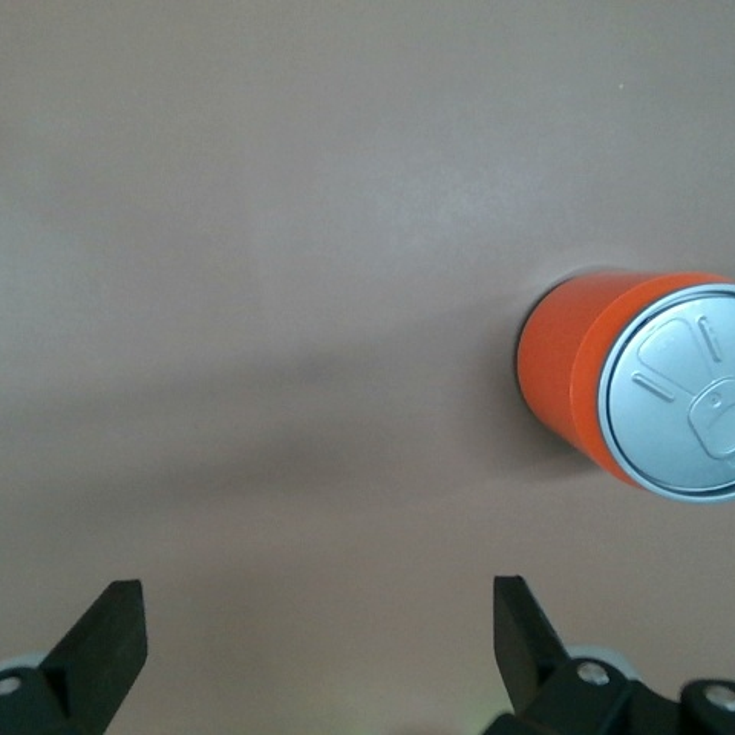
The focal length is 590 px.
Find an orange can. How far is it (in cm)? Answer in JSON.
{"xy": [680, 378], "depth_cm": 43.4}
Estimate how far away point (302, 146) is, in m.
0.600
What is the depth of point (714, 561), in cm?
67.3
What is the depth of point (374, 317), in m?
0.629
